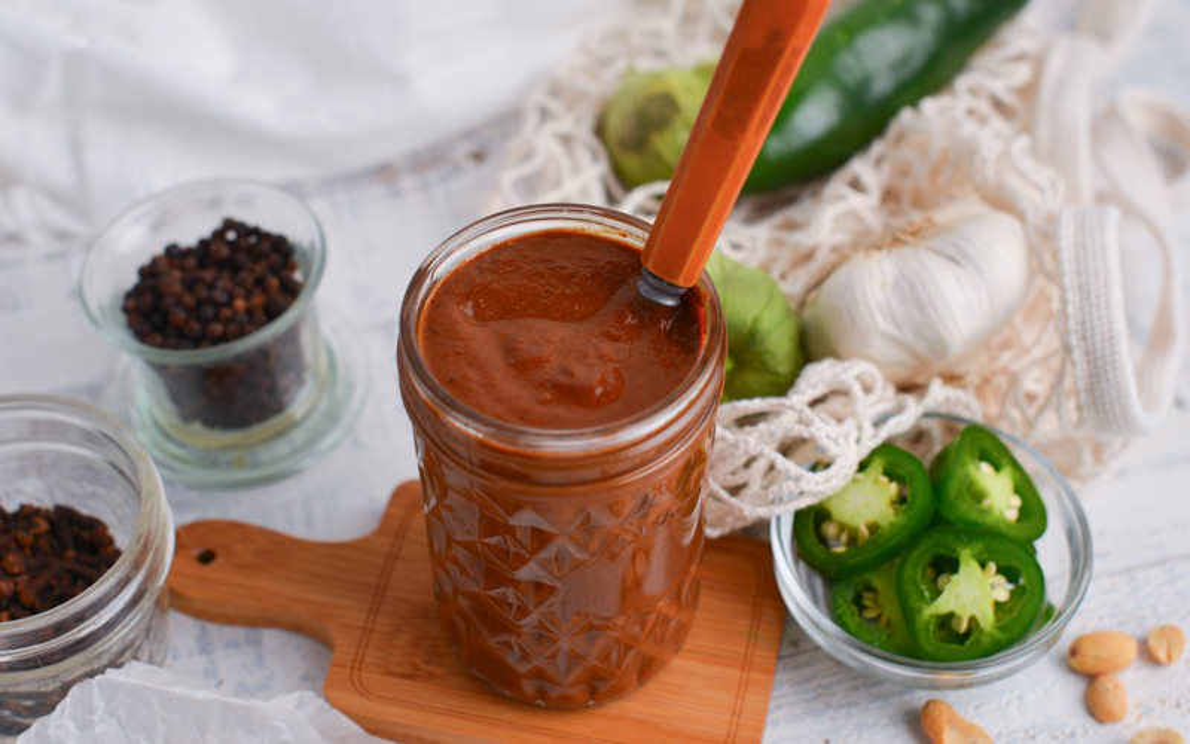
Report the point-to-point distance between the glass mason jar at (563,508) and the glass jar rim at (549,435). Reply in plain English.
Straight-line distance, the glass mason jar at (563,508) to the glass jar rim at (549,435): 22 mm.
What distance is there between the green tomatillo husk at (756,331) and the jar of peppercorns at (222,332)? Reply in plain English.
A string stretched from the green tomatillo husk at (756,331) to the jar of peppercorns at (222,332) would measure 152 mm.
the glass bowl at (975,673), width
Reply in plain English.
In reality, the glass bowl at (975,673) is 77 mm wide.
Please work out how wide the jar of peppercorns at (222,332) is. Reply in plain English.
Edge to edge, the jar of peppercorns at (222,332) spans 69 mm.
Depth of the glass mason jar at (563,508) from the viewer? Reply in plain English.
By my estimate, the glass mason jar at (563,508) is 308 mm from the camera.
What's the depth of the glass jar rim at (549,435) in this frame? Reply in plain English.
In camera coordinates, the glass jar rim at (549,435) has a depth of 294 mm.
